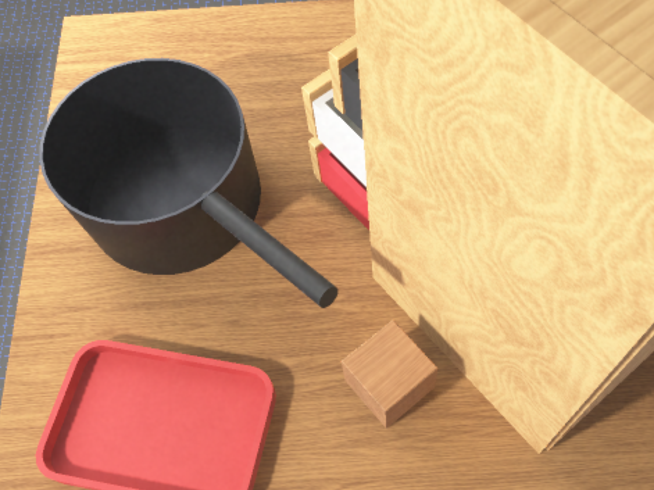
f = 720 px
closer to viewer the pot at pixel column 158, row 167 vs the tray at pixel column 158, row 426: The tray.
closer to viewer pixel column 206, row 61 vs pixel column 106, row 387: Pixel column 106, row 387.
closer to viewer pixel column 447, row 72 vs pixel column 153, row 465: Pixel column 447, row 72.
closer to viewer pixel column 160, row 258 vs pixel column 479, row 335: Pixel column 479, row 335.
distance from the tray at pixel column 158, row 426 to the pot at pixel column 158, row 167: 0.30 m.
camera-to-pixel column 636, row 346 distance: 0.41 m.
